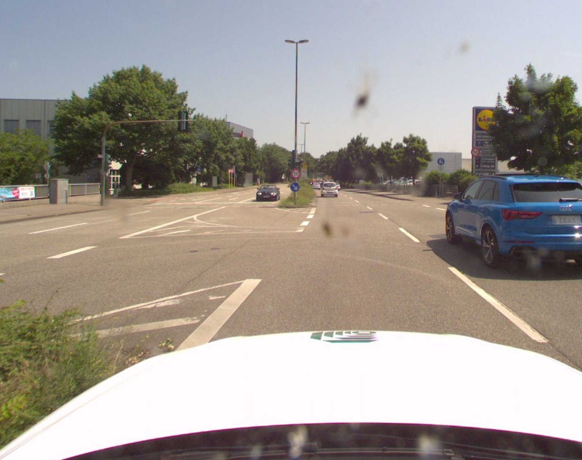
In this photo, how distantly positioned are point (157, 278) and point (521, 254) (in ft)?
18.4

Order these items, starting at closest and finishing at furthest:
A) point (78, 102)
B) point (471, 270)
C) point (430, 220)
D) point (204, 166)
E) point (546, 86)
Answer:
1. point (471, 270)
2. point (430, 220)
3. point (546, 86)
4. point (78, 102)
5. point (204, 166)

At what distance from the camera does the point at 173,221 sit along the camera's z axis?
16.8m

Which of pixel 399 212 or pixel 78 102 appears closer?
pixel 399 212

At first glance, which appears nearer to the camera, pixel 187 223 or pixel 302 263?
pixel 302 263

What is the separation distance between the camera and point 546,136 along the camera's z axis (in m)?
21.4

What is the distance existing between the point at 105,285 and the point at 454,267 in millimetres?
5520

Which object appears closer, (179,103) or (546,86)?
(546,86)

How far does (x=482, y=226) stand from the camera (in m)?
6.96

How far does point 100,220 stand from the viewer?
717 inches

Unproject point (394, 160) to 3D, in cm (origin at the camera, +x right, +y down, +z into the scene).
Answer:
(1436, -948, 5346)

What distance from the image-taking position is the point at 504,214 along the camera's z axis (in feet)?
19.6

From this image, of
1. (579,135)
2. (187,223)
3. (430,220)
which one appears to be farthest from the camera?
(579,135)

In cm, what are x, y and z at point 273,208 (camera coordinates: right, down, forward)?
(-91, -133, 2422)

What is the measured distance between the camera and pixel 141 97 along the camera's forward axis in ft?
154

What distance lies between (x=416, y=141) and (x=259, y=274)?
3861 centimetres

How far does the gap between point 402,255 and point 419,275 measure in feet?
5.38

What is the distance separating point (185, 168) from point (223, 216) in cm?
5179

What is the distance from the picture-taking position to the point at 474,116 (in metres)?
31.6

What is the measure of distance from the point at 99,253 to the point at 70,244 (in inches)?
92.5

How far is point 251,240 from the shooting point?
1078cm

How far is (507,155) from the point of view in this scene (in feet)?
76.8

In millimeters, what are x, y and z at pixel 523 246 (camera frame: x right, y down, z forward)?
(3250, 245, 5341)
